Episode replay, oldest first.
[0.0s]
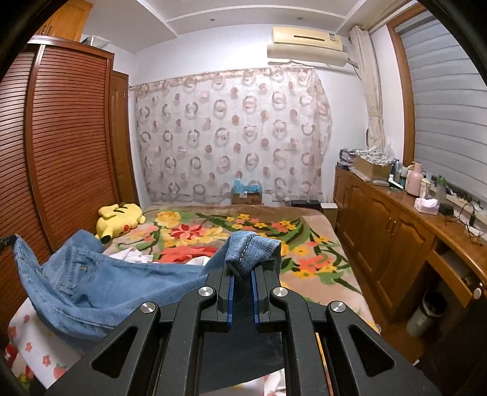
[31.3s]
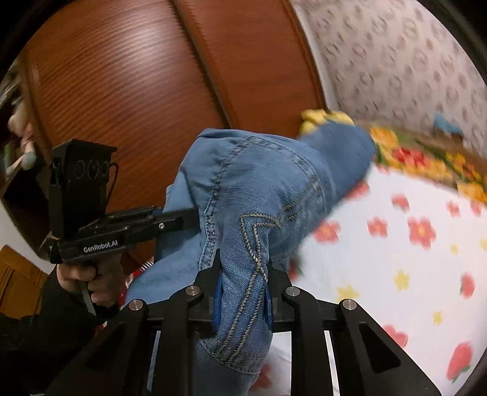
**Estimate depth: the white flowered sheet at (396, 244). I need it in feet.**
Roughly 0.6 ft.

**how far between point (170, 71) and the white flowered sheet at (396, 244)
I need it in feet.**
It's about 2.7 ft.

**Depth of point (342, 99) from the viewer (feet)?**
Approximately 5.3 ft.

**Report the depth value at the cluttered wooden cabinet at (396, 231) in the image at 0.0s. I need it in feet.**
3.0 ft from the camera.

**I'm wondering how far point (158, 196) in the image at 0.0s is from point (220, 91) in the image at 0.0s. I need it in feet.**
approx 4.6 ft

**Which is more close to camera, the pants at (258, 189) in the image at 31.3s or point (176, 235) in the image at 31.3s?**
That would be the pants at (258, 189) in the image at 31.3s.

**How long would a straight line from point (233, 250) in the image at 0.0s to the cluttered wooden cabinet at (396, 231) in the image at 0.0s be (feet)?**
They're about 4.2 ft apart.

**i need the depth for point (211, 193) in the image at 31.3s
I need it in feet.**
I'd estimate 0.5 ft.

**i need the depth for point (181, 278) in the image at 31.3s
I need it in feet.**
It's about 0.4 ft away.

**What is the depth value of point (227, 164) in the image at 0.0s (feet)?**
Somewhere near 6.5 ft.

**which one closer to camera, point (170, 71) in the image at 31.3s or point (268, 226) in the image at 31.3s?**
That would be point (268, 226) in the image at 31.3s.

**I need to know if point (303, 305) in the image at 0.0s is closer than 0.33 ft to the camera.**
Yes

